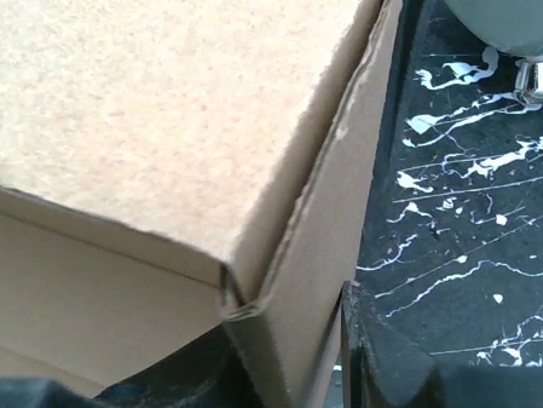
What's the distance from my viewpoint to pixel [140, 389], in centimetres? 7.4 centimetres
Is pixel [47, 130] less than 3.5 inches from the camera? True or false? true
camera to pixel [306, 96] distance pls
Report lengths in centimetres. 7.2 centimetres
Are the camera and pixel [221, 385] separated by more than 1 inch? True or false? true
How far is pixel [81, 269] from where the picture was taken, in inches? 10.0 inches
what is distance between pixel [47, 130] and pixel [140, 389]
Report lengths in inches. 1.4 inches
